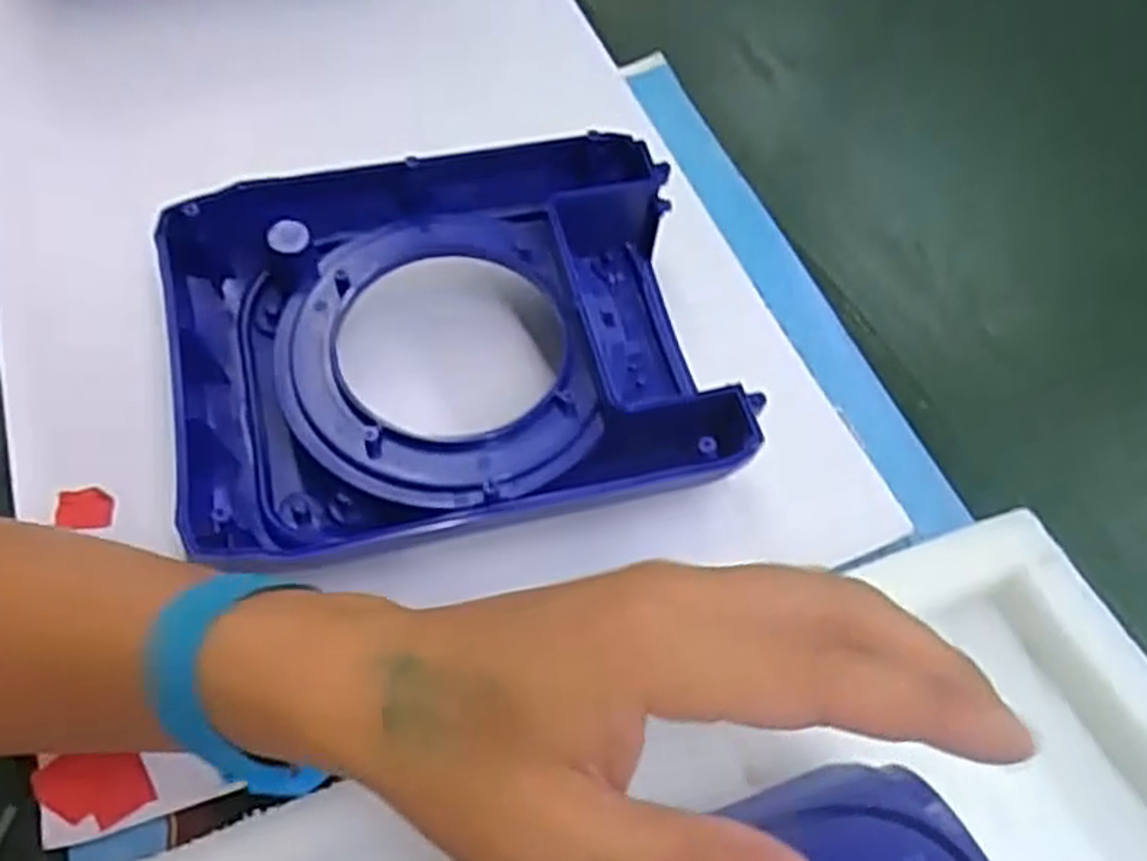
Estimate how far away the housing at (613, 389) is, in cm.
40.2
